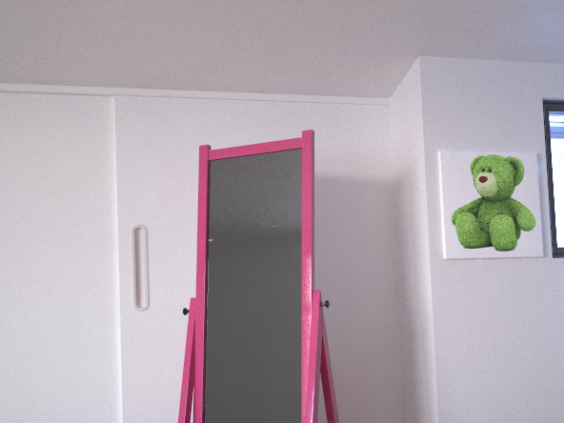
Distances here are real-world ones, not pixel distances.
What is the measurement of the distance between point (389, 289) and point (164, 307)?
98 cm

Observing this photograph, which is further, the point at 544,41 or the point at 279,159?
the point at 544,41

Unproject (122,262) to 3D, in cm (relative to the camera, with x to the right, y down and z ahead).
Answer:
(-64, 21, 344)

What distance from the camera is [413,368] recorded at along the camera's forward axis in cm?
351

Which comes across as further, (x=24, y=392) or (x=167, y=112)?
(x=167, y=112)

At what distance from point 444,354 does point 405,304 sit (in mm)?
362

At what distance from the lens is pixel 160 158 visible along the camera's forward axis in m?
3.53

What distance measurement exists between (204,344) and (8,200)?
969mm

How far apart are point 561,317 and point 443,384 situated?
1.99 feet

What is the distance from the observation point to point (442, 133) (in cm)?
344

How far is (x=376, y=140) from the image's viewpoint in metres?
3.76

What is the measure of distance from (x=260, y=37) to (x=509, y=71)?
1086mm

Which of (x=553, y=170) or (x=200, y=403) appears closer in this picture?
(x=200, y=403)

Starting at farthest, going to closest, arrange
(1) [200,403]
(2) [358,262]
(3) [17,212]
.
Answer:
(2) [358,262], (3) [17,212], (1) [200,403]

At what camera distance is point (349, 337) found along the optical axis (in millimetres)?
3608

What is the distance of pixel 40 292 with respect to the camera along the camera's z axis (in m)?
3.37

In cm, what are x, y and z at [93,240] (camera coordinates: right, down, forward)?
(-75, 12, 344)

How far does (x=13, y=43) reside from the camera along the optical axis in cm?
316

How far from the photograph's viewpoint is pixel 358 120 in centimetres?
375

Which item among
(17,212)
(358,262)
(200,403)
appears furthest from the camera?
(358,262)

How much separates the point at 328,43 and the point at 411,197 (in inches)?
28.9

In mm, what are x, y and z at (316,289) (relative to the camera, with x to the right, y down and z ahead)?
(149, 333, 3605)

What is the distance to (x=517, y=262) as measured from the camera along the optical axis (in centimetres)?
344
